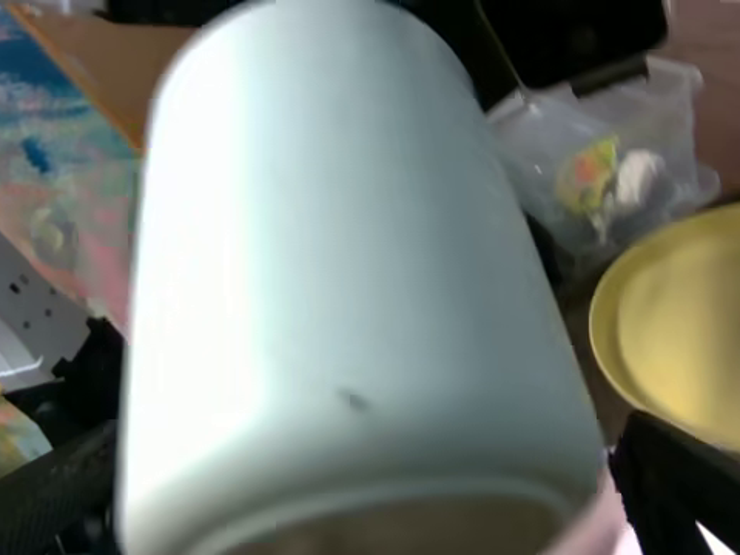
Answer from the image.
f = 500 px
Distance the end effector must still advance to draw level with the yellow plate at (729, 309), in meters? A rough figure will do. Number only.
0.21
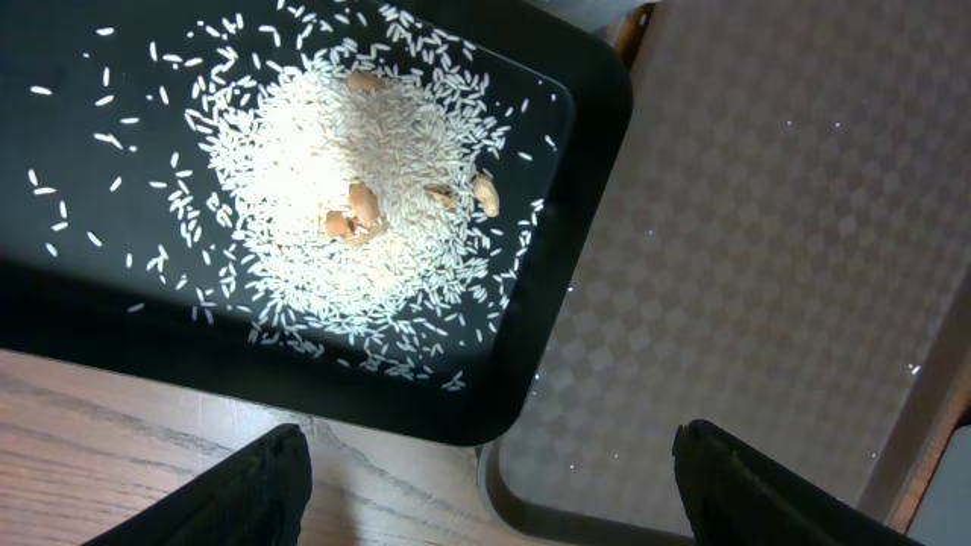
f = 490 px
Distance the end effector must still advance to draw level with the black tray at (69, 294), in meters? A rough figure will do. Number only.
0.11
